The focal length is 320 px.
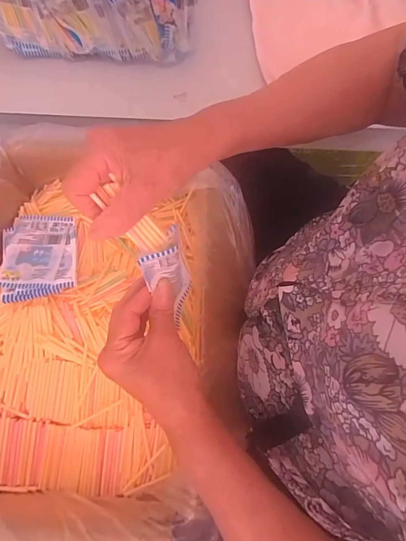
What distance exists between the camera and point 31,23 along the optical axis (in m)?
0.416

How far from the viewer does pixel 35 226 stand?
420 mm

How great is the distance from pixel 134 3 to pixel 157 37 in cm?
4.6

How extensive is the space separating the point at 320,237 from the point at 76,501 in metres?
0.340

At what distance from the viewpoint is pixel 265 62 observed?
484mm

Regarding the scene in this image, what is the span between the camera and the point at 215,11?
409mm

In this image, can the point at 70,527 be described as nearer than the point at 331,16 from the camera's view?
Yes

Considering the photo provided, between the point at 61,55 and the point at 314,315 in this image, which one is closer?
the point at 314,315

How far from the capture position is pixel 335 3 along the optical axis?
1.683ft

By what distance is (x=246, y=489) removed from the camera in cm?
23.8

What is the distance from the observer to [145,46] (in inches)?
17.18

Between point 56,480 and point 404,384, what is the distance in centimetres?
35.9

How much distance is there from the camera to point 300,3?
0.509m

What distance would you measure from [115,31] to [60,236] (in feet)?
0.914

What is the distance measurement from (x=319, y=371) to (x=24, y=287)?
33.1 centimetres

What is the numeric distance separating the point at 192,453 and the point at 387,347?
160 mm

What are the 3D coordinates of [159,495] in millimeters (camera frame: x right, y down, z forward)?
(-41, 216, 312)

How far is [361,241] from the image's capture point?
0.244 meters

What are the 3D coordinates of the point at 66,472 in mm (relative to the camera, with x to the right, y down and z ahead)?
(-146, 216, 352)

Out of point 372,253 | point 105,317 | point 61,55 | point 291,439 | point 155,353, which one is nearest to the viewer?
point 372,253

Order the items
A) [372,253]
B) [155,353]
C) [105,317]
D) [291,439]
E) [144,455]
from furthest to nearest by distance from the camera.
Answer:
[105,317] > [144,455] > [291,439] > [155,353] > [372,253]

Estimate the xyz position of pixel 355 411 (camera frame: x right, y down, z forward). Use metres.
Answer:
(0.094, 0.086, 0.197)

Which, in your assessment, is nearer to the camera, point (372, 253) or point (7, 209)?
point (372, 253)
